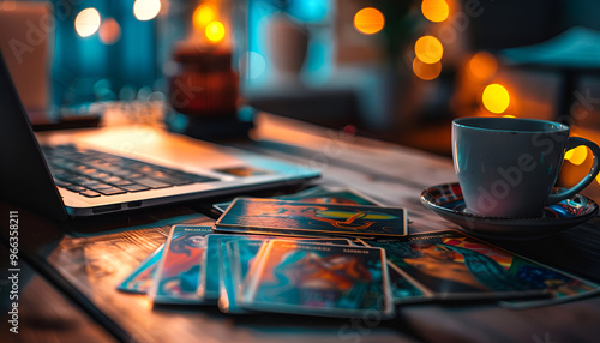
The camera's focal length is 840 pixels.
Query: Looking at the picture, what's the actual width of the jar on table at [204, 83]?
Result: Approx. 8.1 centimetres.
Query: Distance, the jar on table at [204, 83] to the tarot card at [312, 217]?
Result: Approx. 35.8 centimetres.
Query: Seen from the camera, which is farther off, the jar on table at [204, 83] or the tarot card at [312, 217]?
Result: The jar on table.
